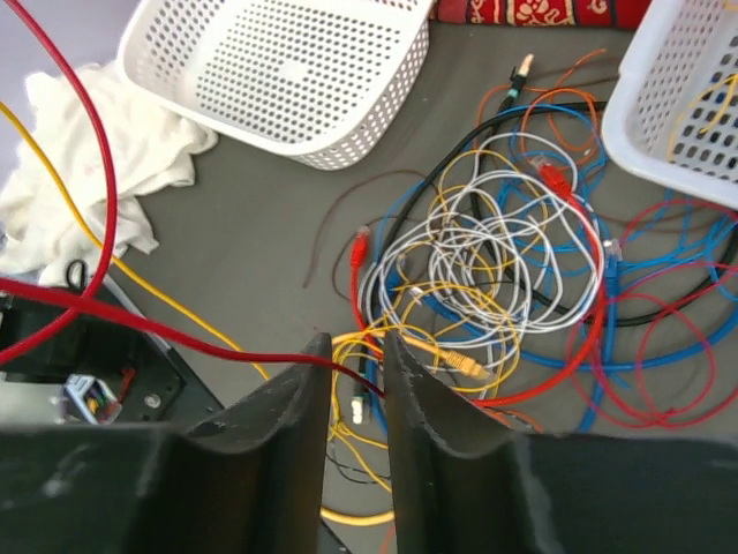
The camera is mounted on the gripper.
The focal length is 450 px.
The spot at pixel (x=38, y=366) lies at roughly 391 mm from the camera.
The additional distance from the camera to the spot at pixel (x=381, y=82), beyond the spot at pixel (x=650, y=37), is 93 mm.
The spot at pixel (x=221, y=233) has a depth from the camera of 515 mm.
The spot at pixel (x=650, y=37) and the spot at pixel (x=501, y=110) are 150 mm apart.
The additional distance from the camera to the spot at pixel (x=349, y=53), beyond the spot at pixel (x=501, y=110), is 79 mm.
The estimated depth of the spot at pixel (x=513, y=399) from the camera is 357 mm.
